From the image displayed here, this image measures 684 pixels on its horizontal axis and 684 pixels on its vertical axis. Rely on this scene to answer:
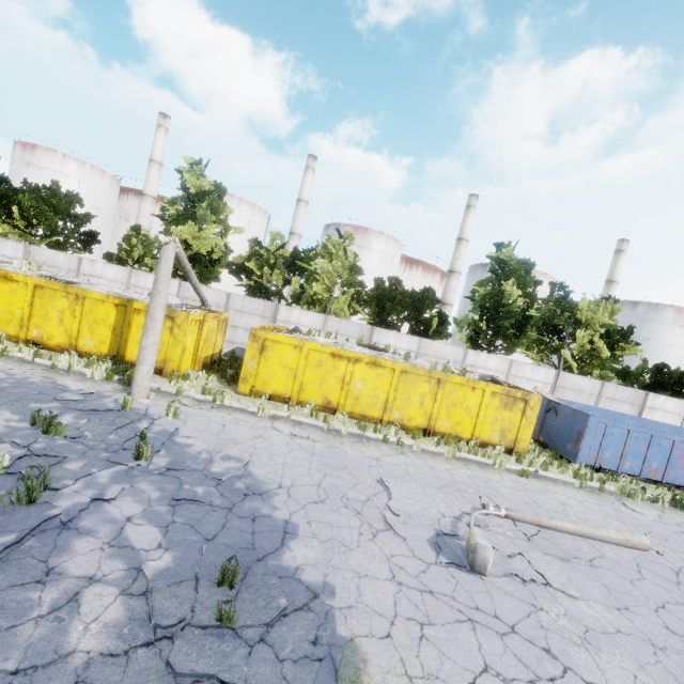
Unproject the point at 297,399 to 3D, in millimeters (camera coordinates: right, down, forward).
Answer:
(-1720, 2218, 13266)

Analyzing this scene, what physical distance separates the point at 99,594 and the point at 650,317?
70.4 m

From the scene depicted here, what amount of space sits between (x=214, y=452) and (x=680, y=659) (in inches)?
347

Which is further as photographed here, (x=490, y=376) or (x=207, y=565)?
(x=490, y=376)

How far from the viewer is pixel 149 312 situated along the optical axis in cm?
1013

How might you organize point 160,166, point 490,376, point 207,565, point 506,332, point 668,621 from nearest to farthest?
point 207,565 < point 668,621 < point 490,376 < point 506,332 < point 160,166

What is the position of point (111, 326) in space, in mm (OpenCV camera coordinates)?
(-8660, -583, 12859)

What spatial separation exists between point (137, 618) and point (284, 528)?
2493 mm

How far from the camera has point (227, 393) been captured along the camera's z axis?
12.1m

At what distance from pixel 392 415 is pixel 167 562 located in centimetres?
982

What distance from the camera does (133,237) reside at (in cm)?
3009

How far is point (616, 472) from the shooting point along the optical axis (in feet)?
47.0

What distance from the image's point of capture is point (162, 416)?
30.9 ft

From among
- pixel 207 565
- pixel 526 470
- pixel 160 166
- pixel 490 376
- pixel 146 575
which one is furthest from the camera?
pixel 160 166

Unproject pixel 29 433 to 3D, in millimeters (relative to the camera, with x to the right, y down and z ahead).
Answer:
(-6406, 1872, 7008)

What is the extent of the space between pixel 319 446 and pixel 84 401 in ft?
21.2

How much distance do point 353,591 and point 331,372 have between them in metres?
8.66

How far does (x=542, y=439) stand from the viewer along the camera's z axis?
1639 cm

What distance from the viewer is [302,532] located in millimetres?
5941

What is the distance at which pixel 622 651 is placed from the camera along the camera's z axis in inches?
197

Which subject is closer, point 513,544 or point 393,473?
point 513,544

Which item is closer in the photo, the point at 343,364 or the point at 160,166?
the point at 343,364

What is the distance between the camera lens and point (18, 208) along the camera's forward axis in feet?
67.1
